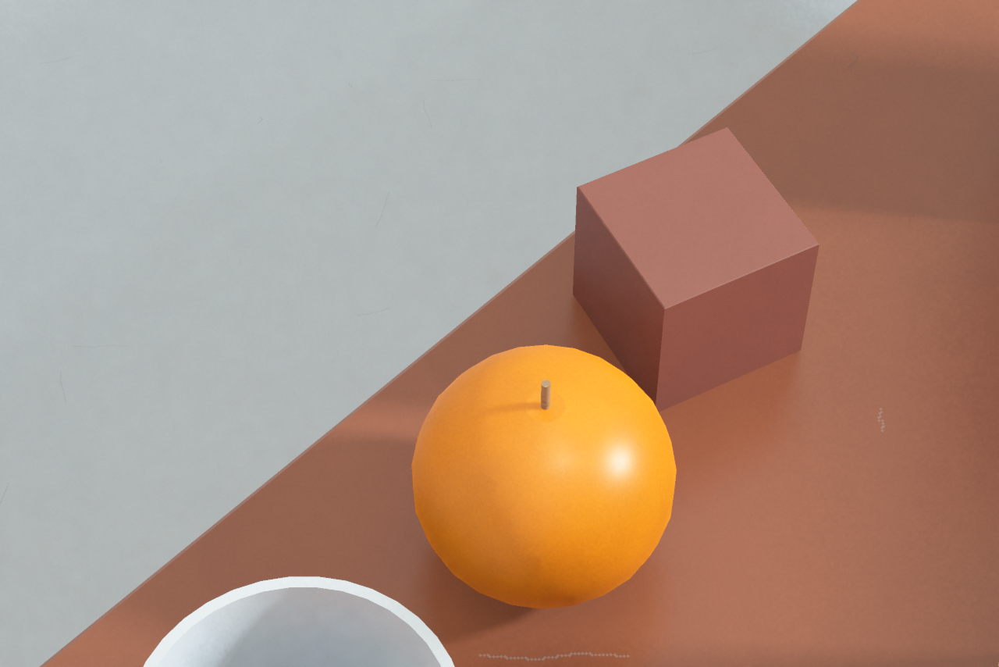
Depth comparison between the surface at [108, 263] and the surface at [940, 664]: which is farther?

the surface at [108, 263]

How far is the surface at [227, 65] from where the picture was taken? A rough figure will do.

~176 centimetres

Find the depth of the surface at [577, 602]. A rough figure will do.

~61 centimetres

